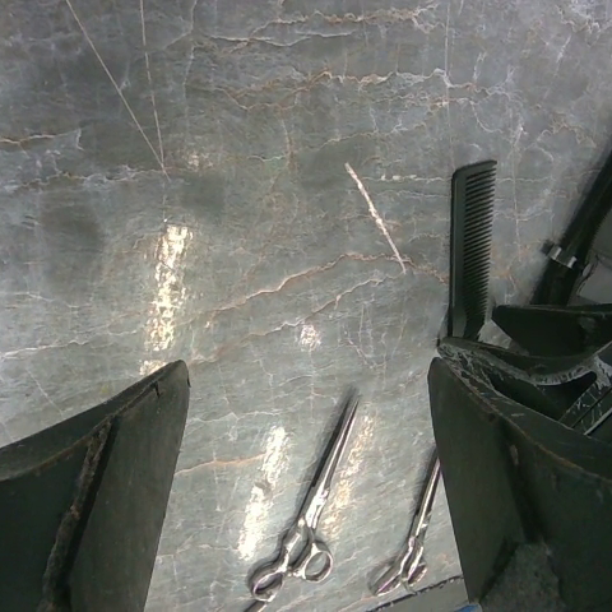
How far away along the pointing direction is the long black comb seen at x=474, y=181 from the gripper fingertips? About 12.4 cm along the axis.
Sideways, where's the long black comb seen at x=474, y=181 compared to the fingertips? 8.2 cm right, approximately.
